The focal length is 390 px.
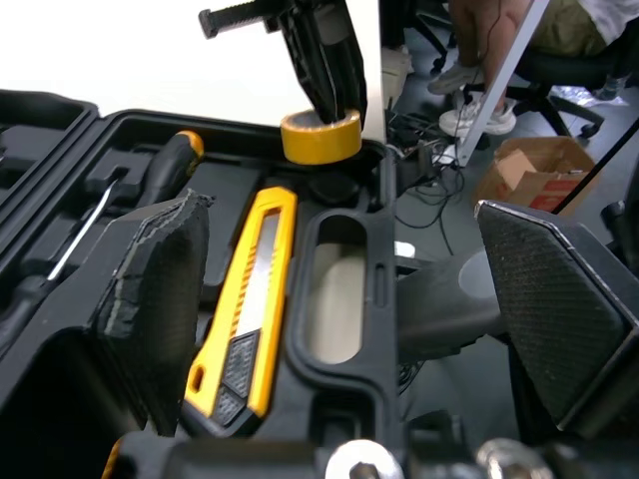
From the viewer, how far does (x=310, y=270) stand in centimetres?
19.3

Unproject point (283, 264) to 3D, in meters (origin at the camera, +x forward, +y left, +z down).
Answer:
(0.199, 0.020, 0.013)

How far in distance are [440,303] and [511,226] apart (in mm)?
344

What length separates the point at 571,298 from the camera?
0.217 ft

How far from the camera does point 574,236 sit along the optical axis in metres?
0.071

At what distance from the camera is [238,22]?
0.199 m

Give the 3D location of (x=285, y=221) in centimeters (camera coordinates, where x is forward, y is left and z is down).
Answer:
(21.7, 2.0, -1.0)

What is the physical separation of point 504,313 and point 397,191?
0.149 metres

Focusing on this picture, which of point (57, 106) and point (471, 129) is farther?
point (471, 129)

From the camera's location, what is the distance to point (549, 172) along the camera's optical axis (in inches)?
49.24

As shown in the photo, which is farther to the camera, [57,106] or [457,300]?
[457,300]

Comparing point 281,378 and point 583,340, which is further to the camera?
point 281,378

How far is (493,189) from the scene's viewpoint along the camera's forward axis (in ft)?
3.682

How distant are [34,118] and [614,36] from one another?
1.391 m

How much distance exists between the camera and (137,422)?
64mm

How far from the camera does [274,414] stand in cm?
16.0

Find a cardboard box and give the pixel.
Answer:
[528, 171]

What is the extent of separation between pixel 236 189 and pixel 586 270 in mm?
191
